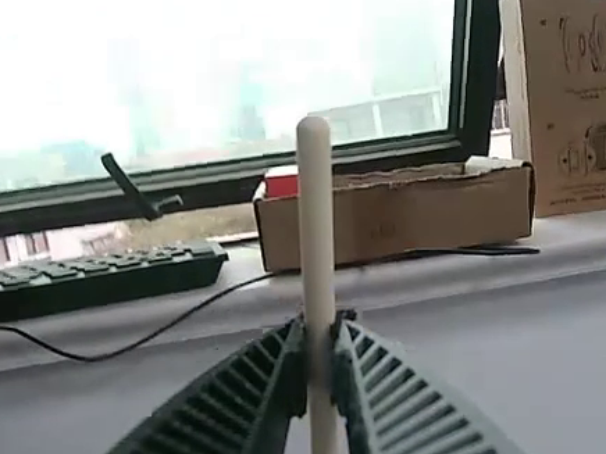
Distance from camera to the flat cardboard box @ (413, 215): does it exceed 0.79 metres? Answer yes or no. No.
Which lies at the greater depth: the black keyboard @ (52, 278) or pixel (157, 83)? Pixel (157, 83).
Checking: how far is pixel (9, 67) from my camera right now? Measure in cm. Around 72.6 centimetres.
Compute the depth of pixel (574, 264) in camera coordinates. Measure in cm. Around 43.0 centimetres.
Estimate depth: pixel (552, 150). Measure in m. Around 0.490 metres.
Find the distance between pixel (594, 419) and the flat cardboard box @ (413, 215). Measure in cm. Around 23.1 centimetres.
